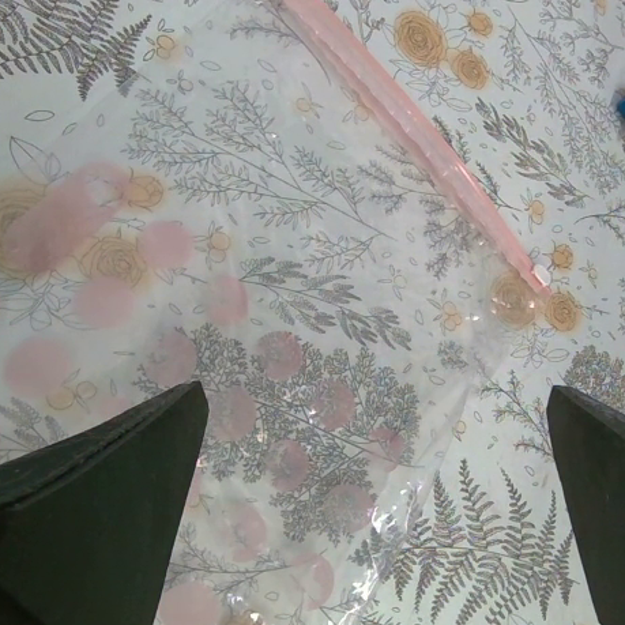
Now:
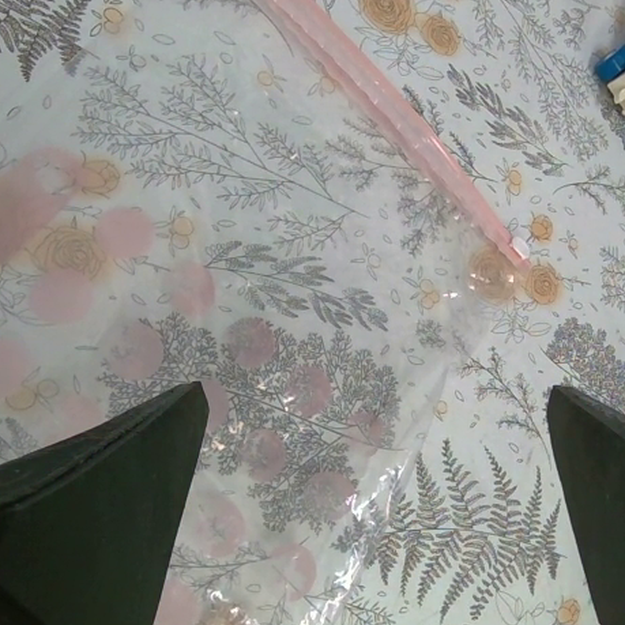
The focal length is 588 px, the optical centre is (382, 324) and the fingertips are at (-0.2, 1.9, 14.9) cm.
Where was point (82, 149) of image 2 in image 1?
[130, 164]
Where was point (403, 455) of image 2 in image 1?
[422, 472]
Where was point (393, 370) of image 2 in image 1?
[415, 389]
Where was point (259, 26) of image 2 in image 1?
[299, 56]
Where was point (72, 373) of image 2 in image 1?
[110, 377]
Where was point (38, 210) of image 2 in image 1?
[87, 220]
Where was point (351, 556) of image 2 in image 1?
[369, 569]
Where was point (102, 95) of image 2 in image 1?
[151, 116]
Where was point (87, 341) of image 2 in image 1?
[126, 346]
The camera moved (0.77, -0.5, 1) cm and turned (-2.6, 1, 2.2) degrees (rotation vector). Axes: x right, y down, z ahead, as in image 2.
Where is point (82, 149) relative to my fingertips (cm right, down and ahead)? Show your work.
Same point in image 1: (130, 164)
Lens distortion: small
With the camera's turn undone = (130, 164) rotated by (2.6, -1, -2.2) degrees = (108, 144)
Parallax in x = 108 - 82 = 26 px
Pixels from centre = 108 - 382 = -274 px
Depth = (focal length * move right - pixels from centre * move ahead) / parallax = (588 * 0.77 - (-274) * 1) / 26 = (452.76 - (-274)) / 26 = 726.76 / 26 = 28.0 cm
Right of the camera: about -14.5 cm
Down from the camera: about -8.5 cm
From the fingertips = (right, down, depth) - fingertips = (-14.5, -8.5, 28.0) - (-0.2, 1.9, 14.9) = (-14.3, -10.4, 13.1) cm
Would closing now pinch that exact spot? no
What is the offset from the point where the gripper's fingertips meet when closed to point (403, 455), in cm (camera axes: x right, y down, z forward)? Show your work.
Same point in image 1: (422, 472)
Lens distortion: small
With the camera's turn undone = (422, 472) rotated by (2.6, -1, -2.2) degrees = (416, 442)
Parallax in x = 416 - 403 = 13 px
Pixels from centre = 416 - 382 = 34 px
Depth = (focal length * move right - pixels from centre * move ahead) / parallax = (588 * 0.77 - 34 * 1) / 13 = (452.76 - 34) / 13 = 418.76 / 13 = 32.2 cm
Right of the camera = (x - centre x) * depth / focal length = (403 - 382) * 32.2 / 588 = 1.2 cm
Down from the camera = (y - centre y) * depth / focal length = (455 - 324) * 32.2 / 588 = 7.2 cm
From the fingertips = (right, down, depth) - fingertips = (1.2, 7.2, 32.2) - (-0.2, 1.9, 14.9) = (1.4, 5.3, 17.3) cm
Would closing now pinch that exact spot? no
